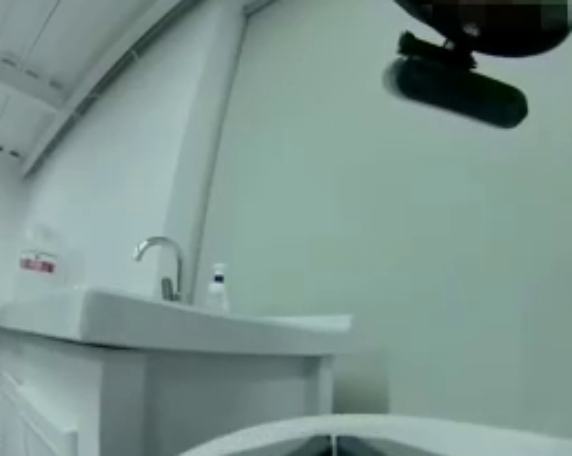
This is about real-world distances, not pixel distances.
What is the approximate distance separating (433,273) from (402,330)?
15.8 centimetres

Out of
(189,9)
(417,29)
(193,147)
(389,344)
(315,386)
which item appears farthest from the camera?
(189,9)

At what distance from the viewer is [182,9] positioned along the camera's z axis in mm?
2187

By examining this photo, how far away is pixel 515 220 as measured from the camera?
66.0 cm

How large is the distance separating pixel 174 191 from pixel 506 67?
47.61 inches

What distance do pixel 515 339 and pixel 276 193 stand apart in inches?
33.86

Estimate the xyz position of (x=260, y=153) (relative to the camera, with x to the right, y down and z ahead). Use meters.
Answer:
(-0.100, -0.286, 1.304)

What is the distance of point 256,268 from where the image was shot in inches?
43.24

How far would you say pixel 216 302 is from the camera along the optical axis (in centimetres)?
80.8

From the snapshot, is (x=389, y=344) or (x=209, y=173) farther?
(x=209, y=173)

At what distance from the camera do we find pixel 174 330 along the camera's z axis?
1.125 ft

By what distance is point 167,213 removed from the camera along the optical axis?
1270mm

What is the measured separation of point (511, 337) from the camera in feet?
1.896

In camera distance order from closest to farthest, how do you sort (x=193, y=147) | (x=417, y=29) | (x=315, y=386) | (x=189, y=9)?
(x=315, y=386) → (x=417, y=29) → (x=193, y=147) → (x=189, y=9)

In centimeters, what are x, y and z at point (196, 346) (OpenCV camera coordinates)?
(-10.3, 13.1, 36.2)

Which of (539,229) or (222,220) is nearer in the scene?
(539,229)

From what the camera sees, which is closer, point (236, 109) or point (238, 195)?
point (238, 195)

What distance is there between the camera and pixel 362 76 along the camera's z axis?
1132 mm

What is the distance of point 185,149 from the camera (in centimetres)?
139.7

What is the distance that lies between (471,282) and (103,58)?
9.753 feet

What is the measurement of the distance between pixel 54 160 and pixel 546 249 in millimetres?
4185

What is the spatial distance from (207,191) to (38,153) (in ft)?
12.164

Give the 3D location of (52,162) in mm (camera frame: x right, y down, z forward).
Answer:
(-2573, -764, 3439)
